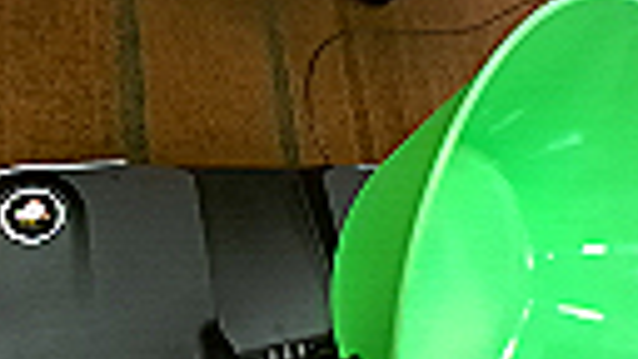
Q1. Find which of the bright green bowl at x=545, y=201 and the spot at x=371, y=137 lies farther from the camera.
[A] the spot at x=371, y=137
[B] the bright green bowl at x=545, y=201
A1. A

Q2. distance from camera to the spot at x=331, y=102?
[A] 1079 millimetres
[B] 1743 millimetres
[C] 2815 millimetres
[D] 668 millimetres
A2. A

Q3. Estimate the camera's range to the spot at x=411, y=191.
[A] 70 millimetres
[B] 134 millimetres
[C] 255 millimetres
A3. B

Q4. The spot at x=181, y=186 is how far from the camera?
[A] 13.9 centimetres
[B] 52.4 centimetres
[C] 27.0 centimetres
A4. B

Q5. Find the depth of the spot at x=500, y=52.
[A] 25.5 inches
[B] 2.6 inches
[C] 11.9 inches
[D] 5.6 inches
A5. D

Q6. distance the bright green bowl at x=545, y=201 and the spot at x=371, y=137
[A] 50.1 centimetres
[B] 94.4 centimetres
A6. B

